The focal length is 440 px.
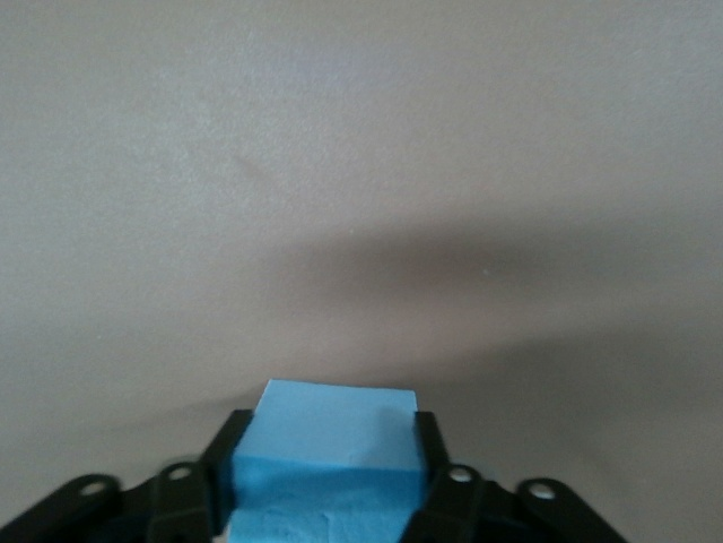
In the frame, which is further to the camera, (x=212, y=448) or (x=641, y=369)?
(x=641, y=369)

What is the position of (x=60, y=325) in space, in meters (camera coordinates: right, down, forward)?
(-0.129, 0.022, 0.184)

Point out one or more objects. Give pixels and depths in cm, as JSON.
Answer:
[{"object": "light blue block", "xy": [328, 474], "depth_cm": 12.7}]

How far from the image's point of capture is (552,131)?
0.547 feet

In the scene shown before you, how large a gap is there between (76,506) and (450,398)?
133 mm

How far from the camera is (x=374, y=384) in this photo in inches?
7.27

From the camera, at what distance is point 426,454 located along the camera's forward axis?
4.96 inches

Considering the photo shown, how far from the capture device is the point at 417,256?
0.17 meters

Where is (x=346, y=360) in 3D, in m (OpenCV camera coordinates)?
(-0.008, 0.036, 0.183)

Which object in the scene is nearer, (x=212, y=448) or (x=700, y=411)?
(x=212, y=448)

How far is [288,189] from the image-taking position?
0.566 ft

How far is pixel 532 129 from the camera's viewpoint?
167 mm

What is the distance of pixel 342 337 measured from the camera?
0.18 m

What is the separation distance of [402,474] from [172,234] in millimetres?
126

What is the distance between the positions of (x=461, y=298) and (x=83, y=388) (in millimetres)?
167

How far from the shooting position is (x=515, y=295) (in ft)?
0.58

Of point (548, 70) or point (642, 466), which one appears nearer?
point (548, 70)

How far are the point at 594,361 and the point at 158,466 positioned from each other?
194mm
